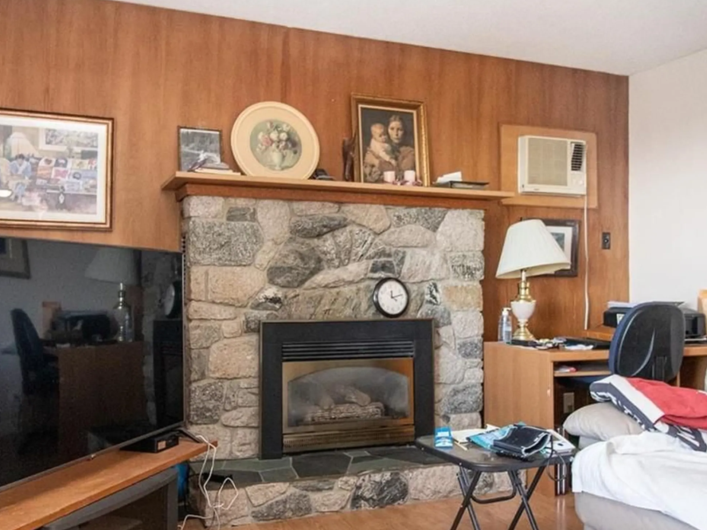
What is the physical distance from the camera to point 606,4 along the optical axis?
354 centimetres

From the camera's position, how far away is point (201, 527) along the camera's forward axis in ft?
10.2

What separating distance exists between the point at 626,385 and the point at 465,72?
2513mm

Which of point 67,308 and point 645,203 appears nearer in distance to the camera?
point 67,308

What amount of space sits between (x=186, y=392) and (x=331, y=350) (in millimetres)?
782

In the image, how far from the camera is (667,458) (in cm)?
221

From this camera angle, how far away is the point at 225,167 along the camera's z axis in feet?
11.7

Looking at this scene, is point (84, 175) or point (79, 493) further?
point (84, 175)

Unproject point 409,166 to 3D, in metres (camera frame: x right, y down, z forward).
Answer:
(0.35, -0.60, 4.09)

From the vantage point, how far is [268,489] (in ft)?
10.4

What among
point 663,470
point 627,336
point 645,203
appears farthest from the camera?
point 645,203

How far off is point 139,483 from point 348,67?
2.66m

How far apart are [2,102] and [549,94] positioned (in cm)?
333

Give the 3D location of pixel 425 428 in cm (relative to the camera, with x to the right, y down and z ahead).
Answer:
(41, 94, 383)

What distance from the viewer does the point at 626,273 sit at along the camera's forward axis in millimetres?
4764

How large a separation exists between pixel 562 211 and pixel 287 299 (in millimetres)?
2112

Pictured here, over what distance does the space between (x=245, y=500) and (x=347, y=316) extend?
1.12 metres

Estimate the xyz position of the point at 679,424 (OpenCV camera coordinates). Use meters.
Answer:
(1.16, 0.57, 2.35)

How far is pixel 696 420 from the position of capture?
7.75 feet

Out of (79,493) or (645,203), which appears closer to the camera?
(79,493)

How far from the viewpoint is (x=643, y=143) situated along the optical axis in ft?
15.4

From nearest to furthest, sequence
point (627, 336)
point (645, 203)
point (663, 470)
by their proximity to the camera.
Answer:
point (663, 470) → point (627, 336) → point (645, 203)

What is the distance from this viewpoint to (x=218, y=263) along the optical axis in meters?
3.46
